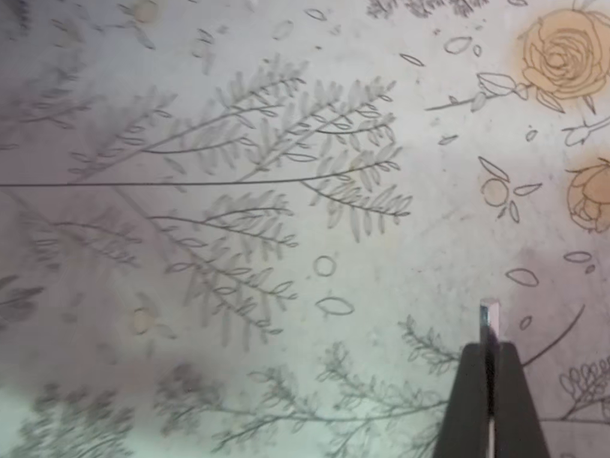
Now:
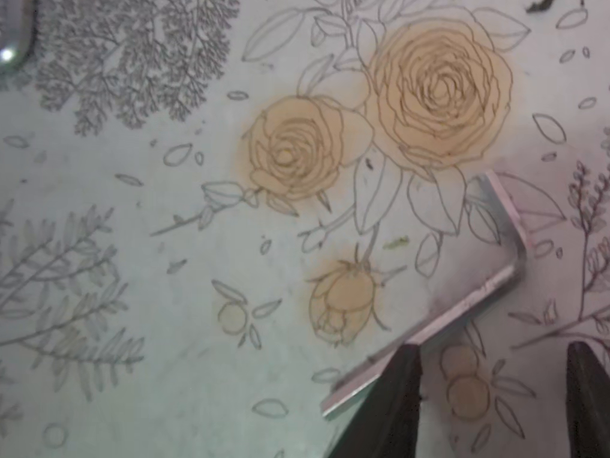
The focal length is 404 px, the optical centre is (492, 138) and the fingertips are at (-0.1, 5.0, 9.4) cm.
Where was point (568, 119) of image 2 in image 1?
out of view
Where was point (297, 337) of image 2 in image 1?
[553, 219]
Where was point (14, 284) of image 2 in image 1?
[302, 133]
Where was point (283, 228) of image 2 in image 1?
[549, 122]
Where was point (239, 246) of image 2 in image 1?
[506, 131]
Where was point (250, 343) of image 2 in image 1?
[509, 217]
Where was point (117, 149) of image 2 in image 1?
[403, 32]
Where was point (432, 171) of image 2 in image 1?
out of view
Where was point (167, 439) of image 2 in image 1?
[424, 287]
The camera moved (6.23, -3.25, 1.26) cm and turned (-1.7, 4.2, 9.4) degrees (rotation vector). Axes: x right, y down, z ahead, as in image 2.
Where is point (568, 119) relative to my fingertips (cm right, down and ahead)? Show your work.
In image 1: out of view, so can't triangulate
Depth ~ 10.5 cm
Right of the camera = (x - centre x) * depth / focal length = (568 - 492) * 10.5 / 404 = 2.0 cm
Down from the camera = (y - centre y) * depth / focal length = (119 - 138) * 10.5 / 404 = -0.5 cm
Offset = (right, down, depth) - fingertips = (2.0, -0.5, 10.5) - (-0.1, 5.0, 9.4) = (2.1, -5.5, 1.1) cm
Between the fingers? no
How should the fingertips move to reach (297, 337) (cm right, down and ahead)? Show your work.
In image 1: (553, 219)
Lens distortion: small
Corrected for the turn = (553, 219) rotated by (1.7, -4.2, -9.4) degrees = (534, 197)
Disparity in x = 534 - 297 = 237 px
Pixels from centre = 534 - 492 = 42 px
Depth = (focal length * move right - pixels from centre * move ahead) / disparity = (404 * 6.23 - 42 * 1.26) / 237 = (2516.92 - 52.92) / 237 = 2464 / 237 = 10.4 cm
Right of the camera ~ -5.0 cm
Down from the camera ~ 4.8 cm
Offset = (right, down, depth) - fingertips = (-5.0, 4.8, 10.4) - (-0.1, 5.0, 9.4) = (-4.9, -0.2, 1.0) cm
Between the fingers? maybe
